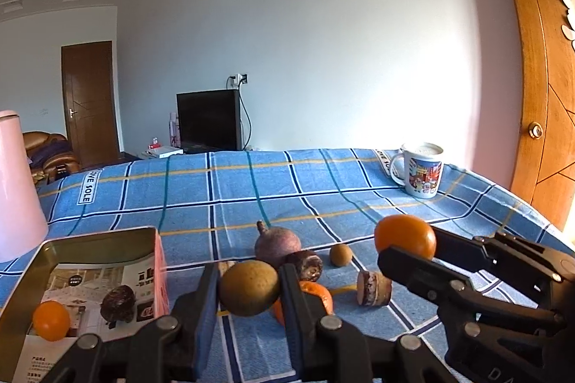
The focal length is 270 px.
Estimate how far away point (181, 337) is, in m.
0.074
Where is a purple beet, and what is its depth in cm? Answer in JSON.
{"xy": [277, 242], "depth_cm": 26.2}
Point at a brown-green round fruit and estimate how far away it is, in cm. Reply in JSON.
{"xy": [248, 287], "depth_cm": 10.4}
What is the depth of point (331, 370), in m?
0.064
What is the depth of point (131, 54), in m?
3.005
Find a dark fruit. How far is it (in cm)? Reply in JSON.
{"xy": [308, 264], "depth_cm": 24.5}
